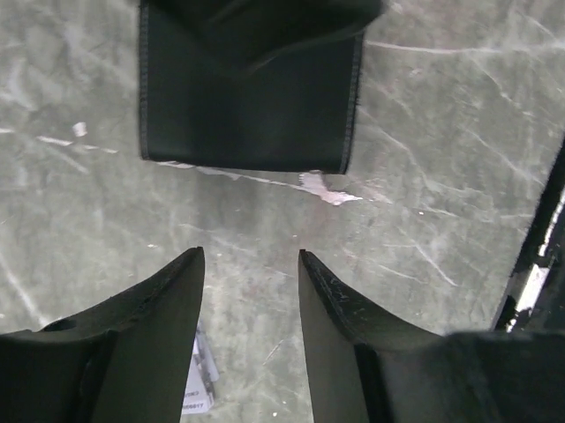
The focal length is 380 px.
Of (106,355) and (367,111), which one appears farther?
(367,111)

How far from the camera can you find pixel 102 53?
0.187m

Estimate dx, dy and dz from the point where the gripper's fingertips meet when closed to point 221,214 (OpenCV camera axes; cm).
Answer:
(-2.1, -1.7, 6.2)

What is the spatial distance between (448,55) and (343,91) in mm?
63

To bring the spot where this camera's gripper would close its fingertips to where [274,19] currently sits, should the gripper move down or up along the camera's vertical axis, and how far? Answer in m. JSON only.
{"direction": "up", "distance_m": 0.073}

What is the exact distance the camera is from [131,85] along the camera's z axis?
192 mm

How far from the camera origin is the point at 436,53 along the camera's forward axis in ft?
0.644

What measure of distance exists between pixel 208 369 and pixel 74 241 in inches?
4.40

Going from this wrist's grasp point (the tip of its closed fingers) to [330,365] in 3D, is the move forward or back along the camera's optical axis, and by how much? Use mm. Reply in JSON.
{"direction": "back", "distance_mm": 68}

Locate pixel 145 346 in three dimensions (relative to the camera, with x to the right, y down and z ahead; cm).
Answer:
(-2.9, 2.9, 7.9)

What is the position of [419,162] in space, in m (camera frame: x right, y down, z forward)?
(0.074, -0.027, 0.210)

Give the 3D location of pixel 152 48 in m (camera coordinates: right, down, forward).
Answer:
(-0.060, -0.076, 0.173)

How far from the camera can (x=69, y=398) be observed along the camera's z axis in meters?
0.054

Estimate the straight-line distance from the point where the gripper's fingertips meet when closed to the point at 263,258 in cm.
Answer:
7.1

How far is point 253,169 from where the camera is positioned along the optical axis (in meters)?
0.196

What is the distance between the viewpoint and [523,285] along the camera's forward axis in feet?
0.761

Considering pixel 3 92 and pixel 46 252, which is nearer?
pixel 3 92

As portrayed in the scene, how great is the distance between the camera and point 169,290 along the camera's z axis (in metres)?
0.098

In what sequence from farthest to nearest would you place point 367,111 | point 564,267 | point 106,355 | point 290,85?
point 564,267
point 367,111
point 290,85
point 106,355

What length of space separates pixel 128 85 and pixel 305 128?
93mm

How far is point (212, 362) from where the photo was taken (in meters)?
0.233

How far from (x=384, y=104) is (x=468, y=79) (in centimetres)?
4.5

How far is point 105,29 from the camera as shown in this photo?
185mm

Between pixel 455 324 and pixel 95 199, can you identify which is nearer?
pixel 95 199

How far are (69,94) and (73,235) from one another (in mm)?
77

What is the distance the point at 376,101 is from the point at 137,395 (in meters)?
0.175

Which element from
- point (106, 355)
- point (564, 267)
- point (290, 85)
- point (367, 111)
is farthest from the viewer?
point (564, 267)
